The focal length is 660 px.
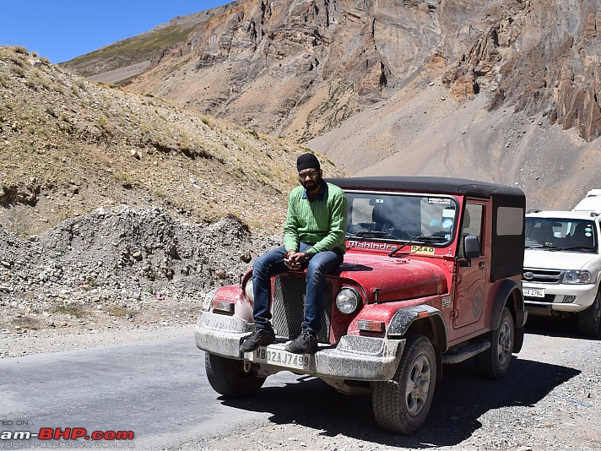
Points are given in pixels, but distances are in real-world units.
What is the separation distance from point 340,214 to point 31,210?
14.6 meters

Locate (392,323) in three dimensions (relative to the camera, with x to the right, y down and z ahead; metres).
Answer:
(0.76, 0.80, 5.40)

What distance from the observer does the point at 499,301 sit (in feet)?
25.0

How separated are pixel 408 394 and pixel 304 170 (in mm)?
2162

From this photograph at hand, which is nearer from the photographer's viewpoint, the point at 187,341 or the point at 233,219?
the point at 187,341

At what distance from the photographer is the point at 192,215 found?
22.9 m

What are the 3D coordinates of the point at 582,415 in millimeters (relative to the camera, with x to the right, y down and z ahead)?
(2849, 1918, 6626)

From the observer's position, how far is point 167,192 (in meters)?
23.8

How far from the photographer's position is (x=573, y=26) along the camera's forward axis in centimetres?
7516

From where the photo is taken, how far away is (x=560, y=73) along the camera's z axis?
7159 cm

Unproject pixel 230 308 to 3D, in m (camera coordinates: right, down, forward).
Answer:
(-0.65, 0.78, 6.21)

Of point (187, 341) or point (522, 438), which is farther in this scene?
point (187, 341)

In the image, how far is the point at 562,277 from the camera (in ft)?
36.1

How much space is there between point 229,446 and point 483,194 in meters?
3.90

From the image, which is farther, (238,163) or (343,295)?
(238,163)

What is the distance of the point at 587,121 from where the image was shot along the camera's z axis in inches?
2653

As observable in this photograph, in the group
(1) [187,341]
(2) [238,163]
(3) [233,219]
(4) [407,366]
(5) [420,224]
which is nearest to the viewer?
(4) [407,366]

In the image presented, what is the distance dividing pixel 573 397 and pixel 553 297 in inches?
155

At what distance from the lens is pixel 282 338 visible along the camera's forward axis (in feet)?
19.3

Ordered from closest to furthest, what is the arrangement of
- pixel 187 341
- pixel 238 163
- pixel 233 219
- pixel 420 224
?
1. pixel 420 224
2. pixel 187 341
3. pixel 233 219
4. pixel 238 163

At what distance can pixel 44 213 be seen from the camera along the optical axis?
726 inches

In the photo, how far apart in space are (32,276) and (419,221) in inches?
370

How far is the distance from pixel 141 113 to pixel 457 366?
2518 cm
